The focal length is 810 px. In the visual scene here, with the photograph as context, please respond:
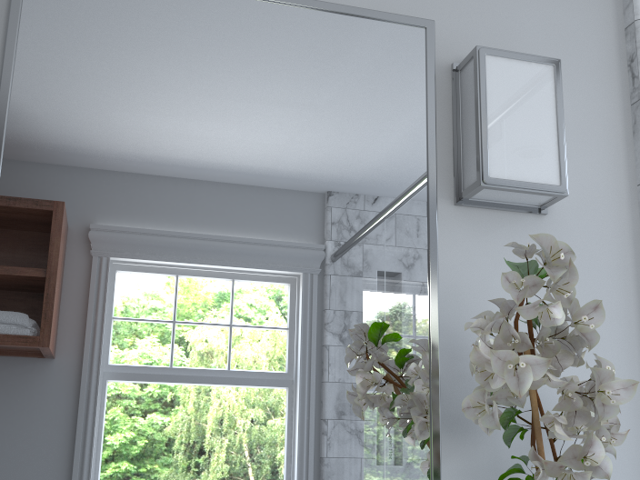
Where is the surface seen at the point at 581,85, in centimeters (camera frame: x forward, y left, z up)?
(151, -49, 29)

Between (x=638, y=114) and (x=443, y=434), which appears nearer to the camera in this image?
(x=443, y=434)

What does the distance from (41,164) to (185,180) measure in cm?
21

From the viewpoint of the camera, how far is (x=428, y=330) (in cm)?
128

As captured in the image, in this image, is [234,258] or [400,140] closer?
[234,258]

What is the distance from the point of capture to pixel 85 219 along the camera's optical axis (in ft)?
3.90

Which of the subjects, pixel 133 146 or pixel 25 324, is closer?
pixel 25 324

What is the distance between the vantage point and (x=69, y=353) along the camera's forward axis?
1.13 m

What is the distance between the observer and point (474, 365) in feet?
3.36

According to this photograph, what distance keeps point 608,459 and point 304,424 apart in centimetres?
43

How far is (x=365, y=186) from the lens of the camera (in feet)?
4.32

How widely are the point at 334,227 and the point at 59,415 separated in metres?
0.49

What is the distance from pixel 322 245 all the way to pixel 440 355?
0.26 metres

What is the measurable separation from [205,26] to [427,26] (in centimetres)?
39

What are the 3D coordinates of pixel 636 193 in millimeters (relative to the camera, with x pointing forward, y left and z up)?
(1486, -588, 87)

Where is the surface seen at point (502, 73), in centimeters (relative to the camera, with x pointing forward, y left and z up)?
(137, -31, 28)

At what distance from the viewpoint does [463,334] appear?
1.32 metres

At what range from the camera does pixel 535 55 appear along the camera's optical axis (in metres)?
1.51

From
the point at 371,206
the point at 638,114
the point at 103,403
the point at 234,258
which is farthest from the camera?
the point at 638,114

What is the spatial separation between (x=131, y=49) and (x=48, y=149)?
209 mm

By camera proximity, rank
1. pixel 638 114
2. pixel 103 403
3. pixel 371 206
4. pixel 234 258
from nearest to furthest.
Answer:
pixel 103 403 < pixel 234 258 < pixel 371 206 < pixel 638 114

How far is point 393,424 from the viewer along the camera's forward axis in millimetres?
1228

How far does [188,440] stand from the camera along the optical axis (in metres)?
1.15
